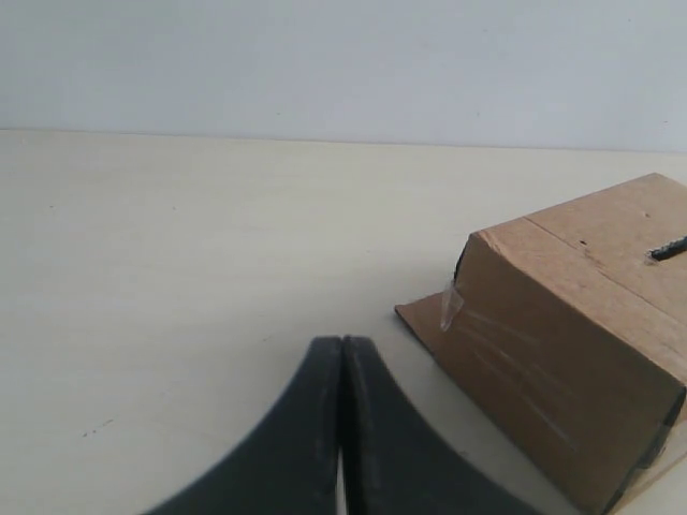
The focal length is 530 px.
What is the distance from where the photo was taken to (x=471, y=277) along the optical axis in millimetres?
315

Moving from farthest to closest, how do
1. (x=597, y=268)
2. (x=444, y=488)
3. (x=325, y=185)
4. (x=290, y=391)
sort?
(x=325, y=185)
(x=597, y=268)
(x=290, y=391)
(x=444, y=488)

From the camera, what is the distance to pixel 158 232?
0.48 m

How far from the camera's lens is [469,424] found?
0.33m

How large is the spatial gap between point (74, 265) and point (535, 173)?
19.75 inches

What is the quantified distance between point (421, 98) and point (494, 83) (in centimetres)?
8.9

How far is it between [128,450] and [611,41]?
2.108 ft

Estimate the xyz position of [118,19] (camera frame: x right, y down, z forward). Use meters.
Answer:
(-0.240, -0.231, 0.575)

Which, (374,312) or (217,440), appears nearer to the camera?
(217,440)

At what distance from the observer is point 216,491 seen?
0.06 meters

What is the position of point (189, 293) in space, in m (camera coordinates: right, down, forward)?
(-0.118, 0.047, 0.412)

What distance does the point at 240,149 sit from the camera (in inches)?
25.04

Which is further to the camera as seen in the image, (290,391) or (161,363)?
(161,363)

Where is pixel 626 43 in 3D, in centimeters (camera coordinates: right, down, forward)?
(33.4, -22.3, 62.6)

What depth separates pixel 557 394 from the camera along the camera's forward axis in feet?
0.92

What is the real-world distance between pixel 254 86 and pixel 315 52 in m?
0.08

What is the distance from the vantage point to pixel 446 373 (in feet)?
1.18

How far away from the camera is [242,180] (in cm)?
57.2

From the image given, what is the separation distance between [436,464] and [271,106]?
611 mm

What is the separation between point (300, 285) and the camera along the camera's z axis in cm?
42.8

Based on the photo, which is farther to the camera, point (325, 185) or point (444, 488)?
point (325, 185)

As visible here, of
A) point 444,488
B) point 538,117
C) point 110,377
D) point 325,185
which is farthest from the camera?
point 538,117

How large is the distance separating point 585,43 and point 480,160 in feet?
0.58
